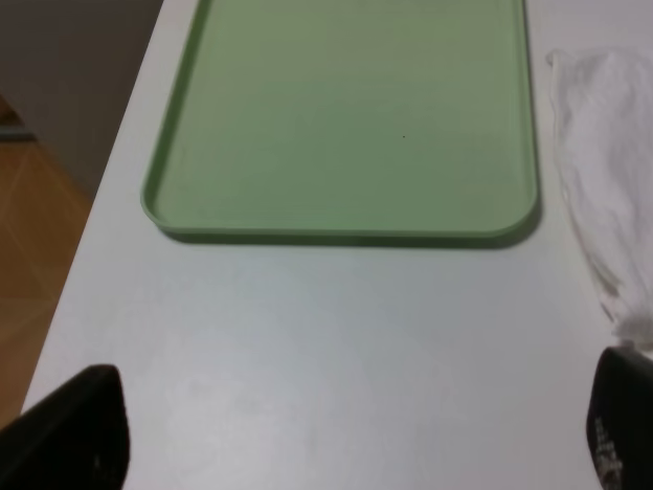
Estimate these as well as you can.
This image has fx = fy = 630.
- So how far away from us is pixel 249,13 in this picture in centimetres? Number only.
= 51.6
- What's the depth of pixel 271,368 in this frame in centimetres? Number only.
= 35.9
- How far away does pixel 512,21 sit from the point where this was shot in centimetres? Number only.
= 46.6
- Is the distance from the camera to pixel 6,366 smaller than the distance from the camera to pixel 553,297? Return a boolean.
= false
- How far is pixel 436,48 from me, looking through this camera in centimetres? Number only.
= 46.5
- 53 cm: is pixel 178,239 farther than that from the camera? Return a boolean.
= false
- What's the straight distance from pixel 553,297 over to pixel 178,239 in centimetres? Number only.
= 23.3
